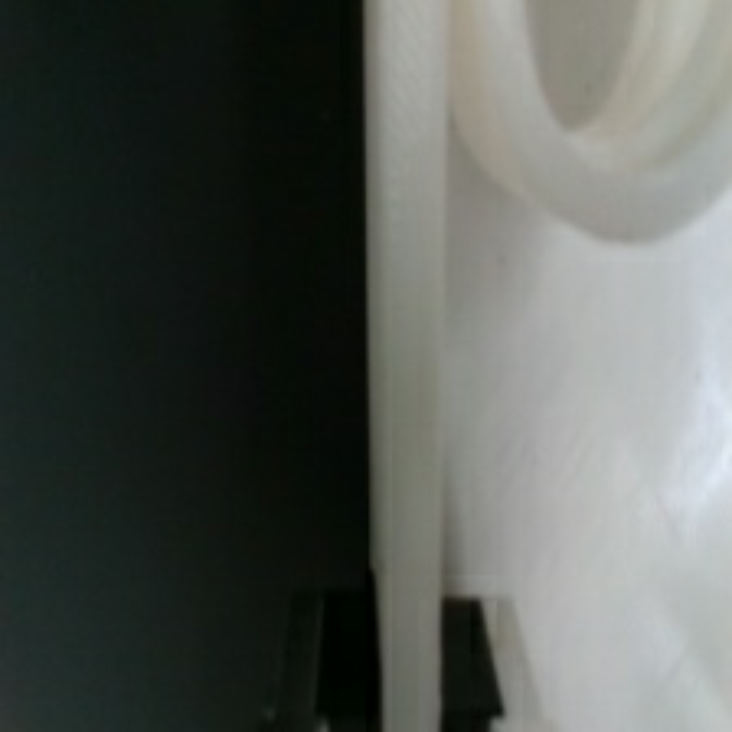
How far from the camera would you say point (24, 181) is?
0.097 m

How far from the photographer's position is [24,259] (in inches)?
3.92

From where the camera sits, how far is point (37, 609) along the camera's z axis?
0.368ft

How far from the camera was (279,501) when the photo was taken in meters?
0.110

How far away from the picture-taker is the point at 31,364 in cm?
10.3

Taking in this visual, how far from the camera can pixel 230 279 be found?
0.333 feet

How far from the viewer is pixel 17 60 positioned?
93 mm

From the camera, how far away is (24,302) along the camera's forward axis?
0.331 feet

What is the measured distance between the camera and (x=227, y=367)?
10.5 cm
